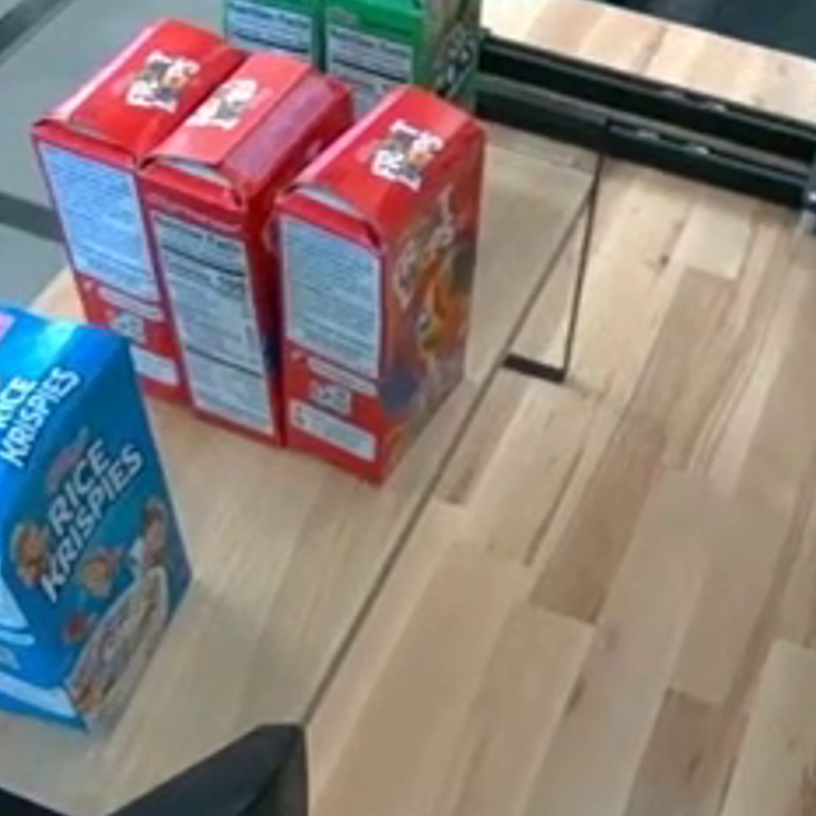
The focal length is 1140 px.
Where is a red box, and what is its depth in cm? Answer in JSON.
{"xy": [271, 117], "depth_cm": 37.2}
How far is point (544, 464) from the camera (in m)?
0.650
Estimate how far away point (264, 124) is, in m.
0.369
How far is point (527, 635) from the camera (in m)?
0.587
